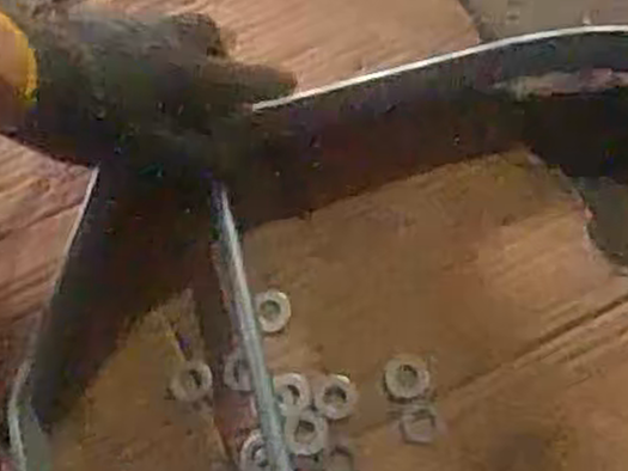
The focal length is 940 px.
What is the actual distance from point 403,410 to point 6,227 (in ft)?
0.885

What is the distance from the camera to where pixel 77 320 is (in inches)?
22.11

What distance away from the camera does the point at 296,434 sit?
0.534 m

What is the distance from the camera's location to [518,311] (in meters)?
0.552

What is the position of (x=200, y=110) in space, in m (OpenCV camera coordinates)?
(-0.066, -0.072, 0.545)

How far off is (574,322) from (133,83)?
28.9cm

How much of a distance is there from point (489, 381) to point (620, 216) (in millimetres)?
129

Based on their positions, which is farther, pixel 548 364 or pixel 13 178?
pixel 13 178

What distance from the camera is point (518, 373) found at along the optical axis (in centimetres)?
54.2

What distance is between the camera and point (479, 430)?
531 millimetres

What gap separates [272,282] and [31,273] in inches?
5.91

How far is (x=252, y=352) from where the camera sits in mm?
542

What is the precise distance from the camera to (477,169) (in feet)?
1.877

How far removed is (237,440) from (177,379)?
0.165ft

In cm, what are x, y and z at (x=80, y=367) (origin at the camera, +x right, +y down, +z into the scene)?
(-13.8, 7.8, 55.7)

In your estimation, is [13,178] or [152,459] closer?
[152,459]

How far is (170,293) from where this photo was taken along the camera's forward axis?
554 mm

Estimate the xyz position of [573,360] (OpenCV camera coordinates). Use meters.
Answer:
(0.150, 0.072, 0.543)

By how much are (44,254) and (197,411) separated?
140 mm

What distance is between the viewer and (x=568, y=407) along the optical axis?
1.756ft
